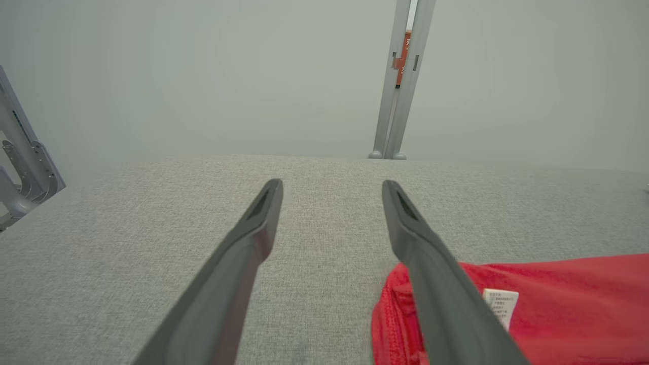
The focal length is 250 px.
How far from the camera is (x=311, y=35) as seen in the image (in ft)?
1.829

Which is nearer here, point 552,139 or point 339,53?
point 339,53

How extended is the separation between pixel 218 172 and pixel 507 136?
2.462 ft

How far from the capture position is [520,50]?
1.877 ft

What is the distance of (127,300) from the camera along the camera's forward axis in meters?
0.175

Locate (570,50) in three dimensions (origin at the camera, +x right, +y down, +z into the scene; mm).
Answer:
(584, -297, 570)

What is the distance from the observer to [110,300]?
0.572ft

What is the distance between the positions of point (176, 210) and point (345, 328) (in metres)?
0.210

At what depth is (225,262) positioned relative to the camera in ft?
0.220

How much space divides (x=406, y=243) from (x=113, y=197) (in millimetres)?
343

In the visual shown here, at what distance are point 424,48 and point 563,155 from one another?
0.558 m

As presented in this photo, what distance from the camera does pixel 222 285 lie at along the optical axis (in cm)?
6.3

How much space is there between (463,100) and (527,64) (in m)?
0.164

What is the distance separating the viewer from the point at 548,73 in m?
0.600

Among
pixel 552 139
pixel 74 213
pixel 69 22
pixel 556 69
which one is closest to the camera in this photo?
pixel 74 213

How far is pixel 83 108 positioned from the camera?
0.624 meters

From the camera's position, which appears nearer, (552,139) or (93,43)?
(93,43)

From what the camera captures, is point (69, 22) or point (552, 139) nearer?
point (69, 22)

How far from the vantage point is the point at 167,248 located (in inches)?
8.59

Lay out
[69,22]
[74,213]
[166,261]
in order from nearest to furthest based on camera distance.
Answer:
[166,261] → [74,213] → [69,22]

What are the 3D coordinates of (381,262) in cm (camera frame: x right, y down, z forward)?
(4.7, 7.8, 21.5)

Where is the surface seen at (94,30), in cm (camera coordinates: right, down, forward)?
(-54.0, -32.9, 53.3)

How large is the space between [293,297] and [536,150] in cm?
84.2
